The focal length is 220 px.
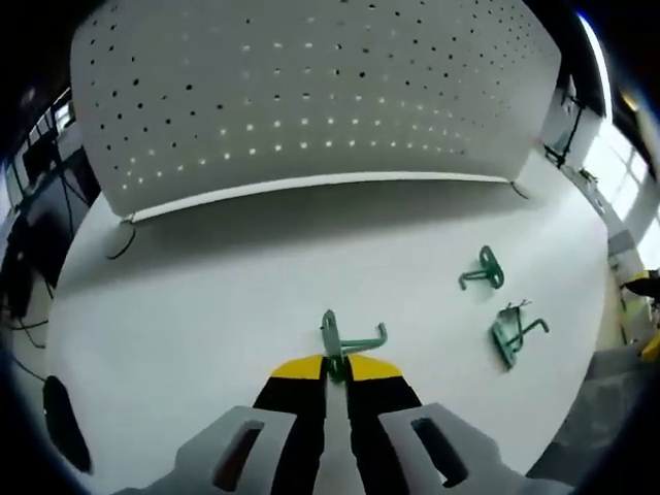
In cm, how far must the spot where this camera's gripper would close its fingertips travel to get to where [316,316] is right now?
2.4

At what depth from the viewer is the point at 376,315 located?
0.492 feet

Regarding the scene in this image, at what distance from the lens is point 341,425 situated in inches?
3.95

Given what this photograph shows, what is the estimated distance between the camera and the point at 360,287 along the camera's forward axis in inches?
6.43

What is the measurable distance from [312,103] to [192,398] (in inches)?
9.98

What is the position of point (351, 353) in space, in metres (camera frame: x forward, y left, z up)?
(0.130, -0.012, -0.064)

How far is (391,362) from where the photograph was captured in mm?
128

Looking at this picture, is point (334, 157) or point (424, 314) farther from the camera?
point (334, 157)

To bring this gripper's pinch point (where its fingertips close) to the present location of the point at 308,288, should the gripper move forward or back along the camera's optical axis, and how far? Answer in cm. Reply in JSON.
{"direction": "forward", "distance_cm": 3.5}

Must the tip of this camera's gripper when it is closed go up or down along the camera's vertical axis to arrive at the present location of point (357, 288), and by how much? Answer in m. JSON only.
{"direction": "up", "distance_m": 0.024}

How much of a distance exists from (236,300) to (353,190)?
170mm

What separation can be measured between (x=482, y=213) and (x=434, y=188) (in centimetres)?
7.7

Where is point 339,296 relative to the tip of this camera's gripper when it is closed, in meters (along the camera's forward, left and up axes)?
(0.033, -0.008, 0.019)

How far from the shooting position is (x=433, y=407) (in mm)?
52

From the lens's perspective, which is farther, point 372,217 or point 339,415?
point 372,217

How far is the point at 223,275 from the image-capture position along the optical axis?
0.158 m

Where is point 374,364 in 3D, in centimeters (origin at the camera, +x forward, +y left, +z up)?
(8.7, -1.9, -4.9)

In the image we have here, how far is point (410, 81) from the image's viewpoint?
16.5 centimetres

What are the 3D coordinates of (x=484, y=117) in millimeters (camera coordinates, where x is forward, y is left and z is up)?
(211, -216, 193)

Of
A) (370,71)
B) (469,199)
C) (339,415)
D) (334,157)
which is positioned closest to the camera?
(339,415)

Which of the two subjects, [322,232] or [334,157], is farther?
[334,157]

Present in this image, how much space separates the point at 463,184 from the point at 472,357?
10.62 inches

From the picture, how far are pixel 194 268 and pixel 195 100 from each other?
14.8 centimetres

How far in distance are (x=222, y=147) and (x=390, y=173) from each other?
199 mm

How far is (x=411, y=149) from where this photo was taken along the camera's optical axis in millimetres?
237

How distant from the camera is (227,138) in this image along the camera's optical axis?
0.168 m

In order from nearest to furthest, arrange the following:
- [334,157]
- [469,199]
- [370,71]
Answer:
[370,71] → [334,157] → [469,199]
